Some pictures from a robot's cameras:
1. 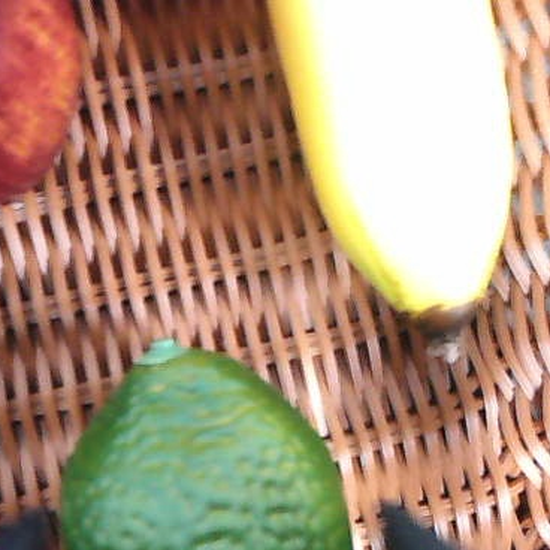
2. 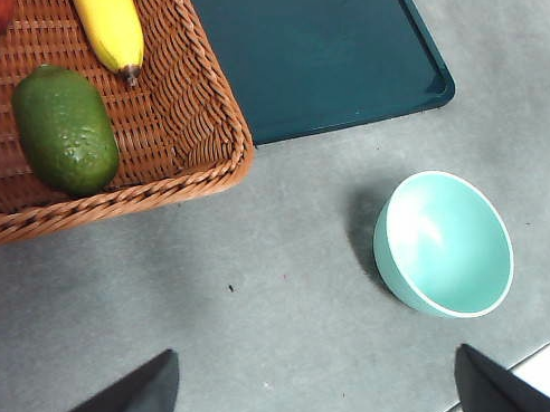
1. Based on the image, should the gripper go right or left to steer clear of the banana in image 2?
right
